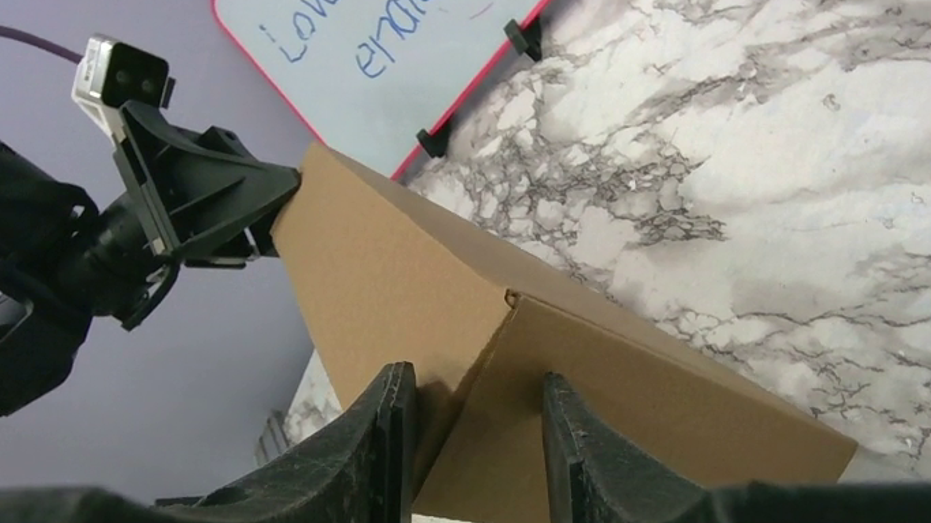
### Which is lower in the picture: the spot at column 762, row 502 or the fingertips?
the spot at column 762, row 502

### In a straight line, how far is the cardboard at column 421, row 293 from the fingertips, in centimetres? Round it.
approximately 3 centimetres

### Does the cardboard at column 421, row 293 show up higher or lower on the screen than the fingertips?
higher

